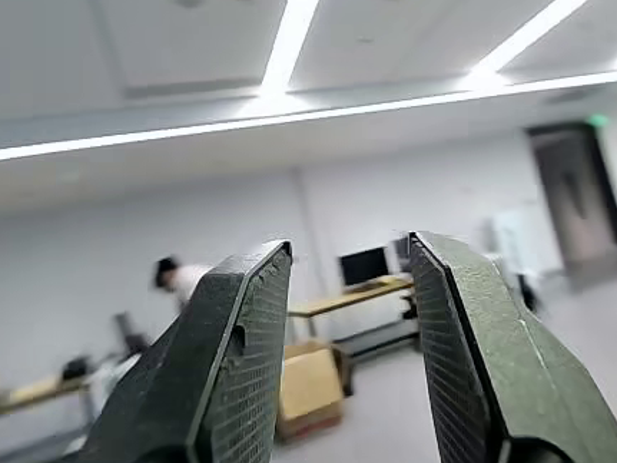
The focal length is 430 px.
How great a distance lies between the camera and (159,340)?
0.066m

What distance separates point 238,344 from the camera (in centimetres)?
6.8

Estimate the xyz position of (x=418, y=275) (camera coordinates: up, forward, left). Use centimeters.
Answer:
(-1.0, 9.2, -2.4)

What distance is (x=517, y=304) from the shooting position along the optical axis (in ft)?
0.217

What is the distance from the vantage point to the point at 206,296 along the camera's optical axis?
72 millimetres

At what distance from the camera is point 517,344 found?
60 millimetres

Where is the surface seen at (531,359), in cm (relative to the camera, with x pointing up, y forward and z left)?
(-1.7, 5.8, -3.1)

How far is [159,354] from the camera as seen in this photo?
0.209ft

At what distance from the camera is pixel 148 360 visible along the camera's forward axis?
0.063 meters

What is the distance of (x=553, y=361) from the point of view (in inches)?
2.28

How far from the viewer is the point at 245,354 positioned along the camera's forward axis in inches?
2.77

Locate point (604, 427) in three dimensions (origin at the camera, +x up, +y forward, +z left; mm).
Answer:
(-24, 51, -36)
